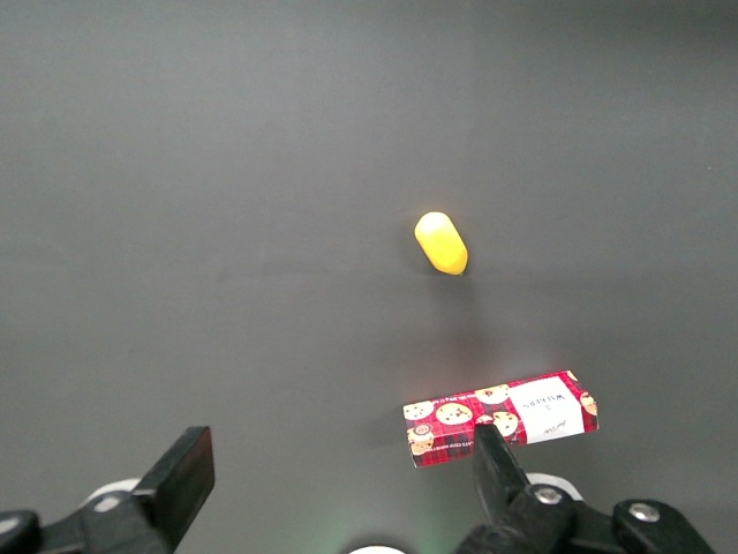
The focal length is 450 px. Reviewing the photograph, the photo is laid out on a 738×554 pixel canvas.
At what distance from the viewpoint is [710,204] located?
0.58 metres

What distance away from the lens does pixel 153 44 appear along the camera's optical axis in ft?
1.74

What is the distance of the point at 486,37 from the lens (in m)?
0.53

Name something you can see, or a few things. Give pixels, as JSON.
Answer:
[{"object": "box", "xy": [502, 418]}]

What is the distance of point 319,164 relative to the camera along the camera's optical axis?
56.0 cm

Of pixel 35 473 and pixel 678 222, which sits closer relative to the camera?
pixel 678 222

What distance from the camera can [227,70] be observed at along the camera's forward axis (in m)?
0.53

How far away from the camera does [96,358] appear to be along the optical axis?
0.62m

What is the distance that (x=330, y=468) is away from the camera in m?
0.66

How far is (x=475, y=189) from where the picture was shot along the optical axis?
569 millimetres

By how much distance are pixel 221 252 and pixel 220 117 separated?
0.17 meters

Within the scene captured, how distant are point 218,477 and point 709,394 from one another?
2.400ft

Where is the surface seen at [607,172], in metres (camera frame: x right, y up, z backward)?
(0.298, 0.140, -0.565)

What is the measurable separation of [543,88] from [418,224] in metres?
0.22

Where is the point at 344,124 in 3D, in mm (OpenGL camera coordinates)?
(-34, 195, -548)

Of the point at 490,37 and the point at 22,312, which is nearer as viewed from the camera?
the point at 490,37

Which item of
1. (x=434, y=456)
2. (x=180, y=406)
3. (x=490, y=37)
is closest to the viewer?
(x=490, y=37)

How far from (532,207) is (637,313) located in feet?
0.69
